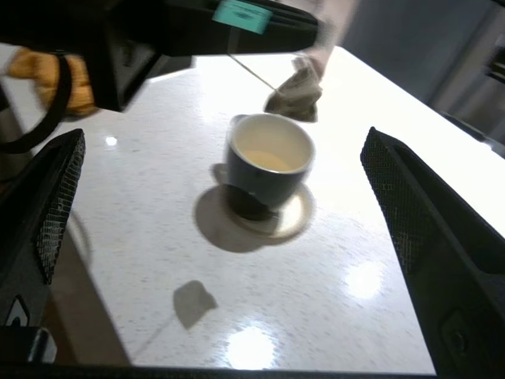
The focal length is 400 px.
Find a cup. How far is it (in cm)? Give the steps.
Pixel: (270, 145)
Opposite edges: (269, 217), (271, 114)
Size in pixels = sqrt((271 - 269)**2 + (217 - 114)**2) = 103 px
True size ~ 11.3 cm
Distance = focal length * true size / size in pixels = 400 * 11.3 / 103 = 43.9 cm
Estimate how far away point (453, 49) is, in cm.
145.7
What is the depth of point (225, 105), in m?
0.615
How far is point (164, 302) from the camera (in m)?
0.383
